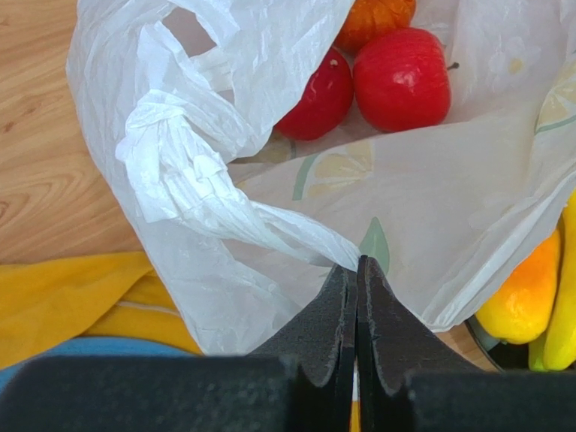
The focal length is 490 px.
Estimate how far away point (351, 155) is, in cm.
30.5
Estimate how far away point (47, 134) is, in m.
0.402
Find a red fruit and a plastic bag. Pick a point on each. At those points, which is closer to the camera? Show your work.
Red fruit: at (321, 108), depth ≈ 35.8 cm
Plastic bag: at (555, 10), depth ≈ 31.9 cm
Comparison: 31.9 < 35.8
Answer: plastic bag
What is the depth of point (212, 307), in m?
0.146
